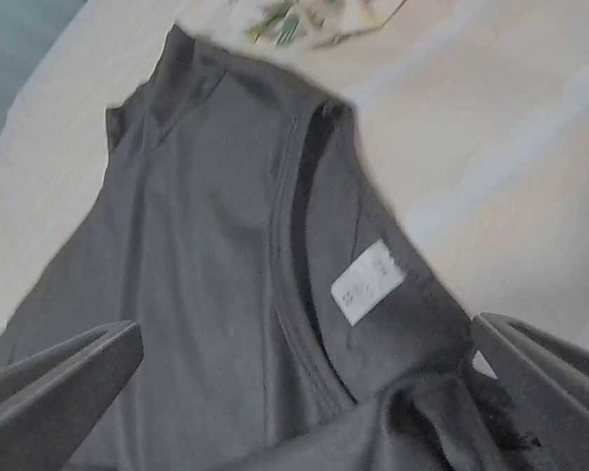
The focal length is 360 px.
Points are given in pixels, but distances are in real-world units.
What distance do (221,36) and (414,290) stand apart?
0.27 m

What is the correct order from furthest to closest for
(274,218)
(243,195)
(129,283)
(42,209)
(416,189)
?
(42,209), (129,283), (243,195), (274,218), (416,189)

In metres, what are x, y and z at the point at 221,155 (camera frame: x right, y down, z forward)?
(-0.049, -0.053, 0.236)

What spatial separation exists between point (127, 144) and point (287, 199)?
0.685 feet

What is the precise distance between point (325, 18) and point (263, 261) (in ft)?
0.46

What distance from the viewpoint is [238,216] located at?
20.8cm

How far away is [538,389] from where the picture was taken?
67 millimetres

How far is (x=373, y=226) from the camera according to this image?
0.16m

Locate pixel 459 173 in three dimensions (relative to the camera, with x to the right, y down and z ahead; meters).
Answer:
(0.071, -0.024, 0.146)

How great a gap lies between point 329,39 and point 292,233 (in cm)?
12.8

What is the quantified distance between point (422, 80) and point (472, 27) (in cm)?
4.0

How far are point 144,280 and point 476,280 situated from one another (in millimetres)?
213

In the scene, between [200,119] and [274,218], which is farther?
[200,119]

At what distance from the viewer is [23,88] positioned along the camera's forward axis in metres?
1.09

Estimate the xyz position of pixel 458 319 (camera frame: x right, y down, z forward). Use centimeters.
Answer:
(6.2, 3.4, 13.4)

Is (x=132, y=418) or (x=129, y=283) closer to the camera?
(x=132, y=418)

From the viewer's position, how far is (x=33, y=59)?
1357mm

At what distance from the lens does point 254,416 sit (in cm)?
17.3

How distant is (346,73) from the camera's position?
7.66 inches

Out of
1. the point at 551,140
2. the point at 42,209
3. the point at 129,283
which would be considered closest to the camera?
the point at 551,140

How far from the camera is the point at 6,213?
592 millimetres

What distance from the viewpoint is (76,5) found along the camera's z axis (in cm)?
120.3
